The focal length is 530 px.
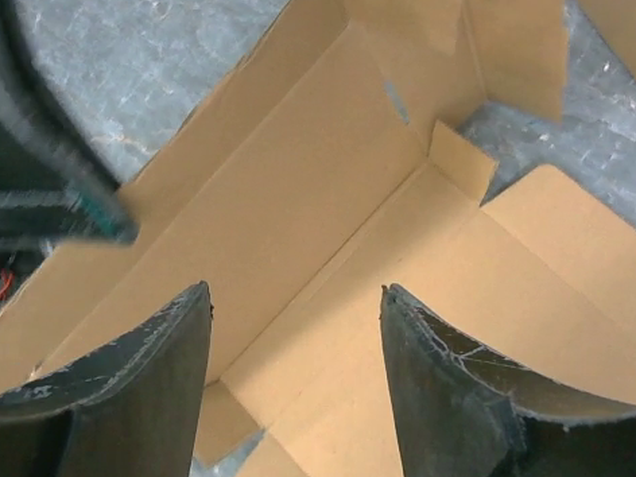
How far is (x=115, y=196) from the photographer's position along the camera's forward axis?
226 mm

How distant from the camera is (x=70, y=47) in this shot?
0.536 meters

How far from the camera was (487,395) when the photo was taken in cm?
7.4

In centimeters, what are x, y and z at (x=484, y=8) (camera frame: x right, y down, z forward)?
(9.1, -12.6, 28.9)

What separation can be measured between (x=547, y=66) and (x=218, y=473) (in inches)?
15.49

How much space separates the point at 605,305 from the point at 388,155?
191mm

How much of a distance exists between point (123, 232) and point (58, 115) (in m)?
0.056

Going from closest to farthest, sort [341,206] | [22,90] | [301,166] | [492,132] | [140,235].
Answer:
[22,90]
[140,235]
[301,166]
[341,206]
[492,132]

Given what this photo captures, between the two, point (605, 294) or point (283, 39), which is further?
point (605, 294)

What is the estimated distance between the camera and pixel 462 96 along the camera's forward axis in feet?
1.250

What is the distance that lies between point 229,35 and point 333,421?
357 millimetres

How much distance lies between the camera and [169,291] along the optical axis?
31.1cm

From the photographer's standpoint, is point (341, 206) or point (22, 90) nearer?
point (22, 90)

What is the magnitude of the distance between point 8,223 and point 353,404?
0.298m

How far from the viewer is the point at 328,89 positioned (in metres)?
0.279

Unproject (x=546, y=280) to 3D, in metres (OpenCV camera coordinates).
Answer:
(0.170, 0.032, 0.397)

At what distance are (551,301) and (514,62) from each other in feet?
0.581

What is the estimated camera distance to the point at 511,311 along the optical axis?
40.0 centimetres

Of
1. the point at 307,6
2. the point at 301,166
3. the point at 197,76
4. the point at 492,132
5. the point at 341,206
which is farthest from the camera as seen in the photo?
the point at 197,76

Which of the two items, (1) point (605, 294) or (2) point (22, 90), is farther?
(1) point (605, 294)

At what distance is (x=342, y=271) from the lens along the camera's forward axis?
436 mm

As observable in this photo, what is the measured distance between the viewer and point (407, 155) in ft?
1.303

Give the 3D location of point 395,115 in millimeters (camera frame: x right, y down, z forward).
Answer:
(50, -80, 342)
